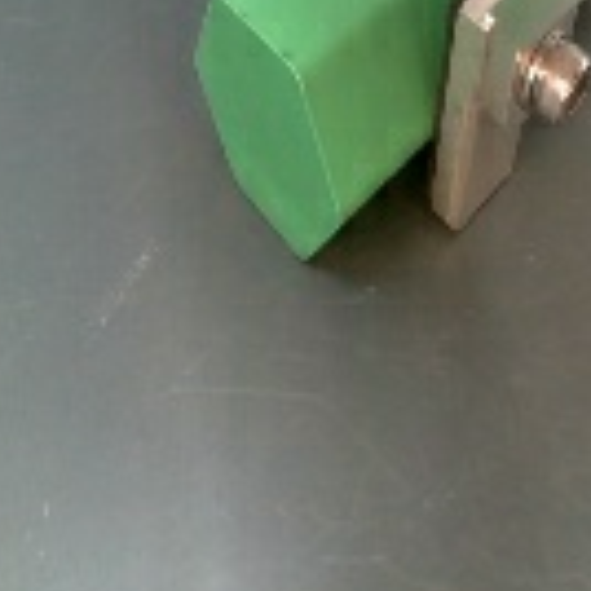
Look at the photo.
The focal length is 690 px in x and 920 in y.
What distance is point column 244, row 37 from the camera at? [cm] 11.2 centimeters
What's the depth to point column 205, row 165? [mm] 146 millimeters
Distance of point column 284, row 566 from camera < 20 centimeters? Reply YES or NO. YES
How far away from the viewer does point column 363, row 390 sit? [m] 0.122 meters
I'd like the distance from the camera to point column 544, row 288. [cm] 13.0 centimeters
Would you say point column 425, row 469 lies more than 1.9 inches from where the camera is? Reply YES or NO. YES
